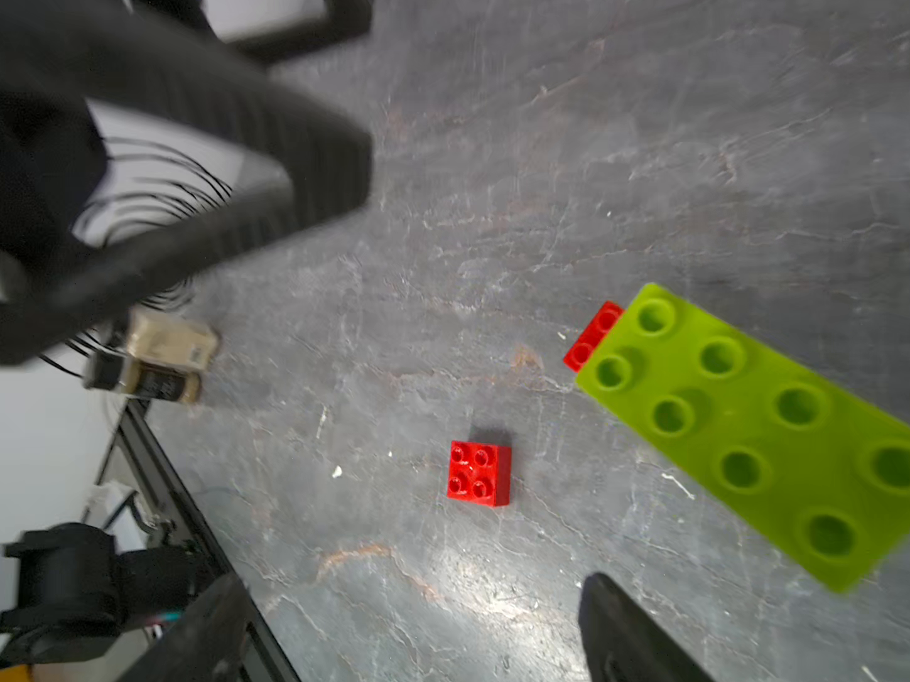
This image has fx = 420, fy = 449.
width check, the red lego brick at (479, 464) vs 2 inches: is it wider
No.
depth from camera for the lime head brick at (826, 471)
Approximately 3.2 inches.
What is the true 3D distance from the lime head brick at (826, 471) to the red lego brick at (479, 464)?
Approximately 6.7 inches.
